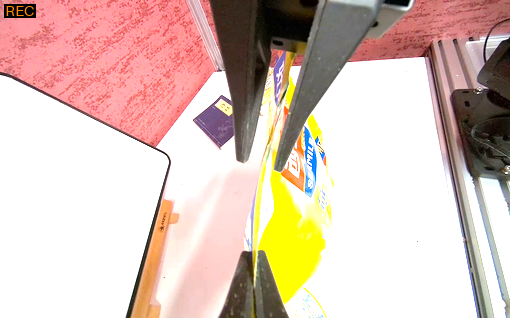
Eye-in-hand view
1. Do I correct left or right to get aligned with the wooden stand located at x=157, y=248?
Left
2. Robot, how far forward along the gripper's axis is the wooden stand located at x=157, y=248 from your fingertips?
Roughly 6.1 inches
